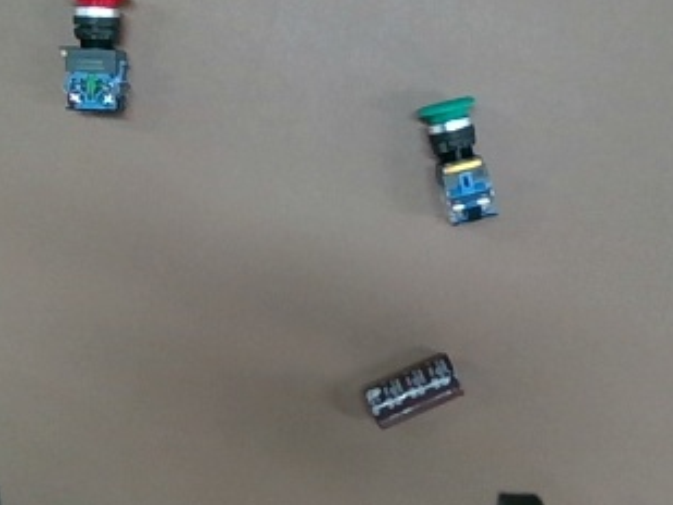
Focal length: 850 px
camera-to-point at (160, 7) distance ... 546 mm
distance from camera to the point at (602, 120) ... 559 mm
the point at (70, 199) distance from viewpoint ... 567 mm
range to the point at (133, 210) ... 568 mm
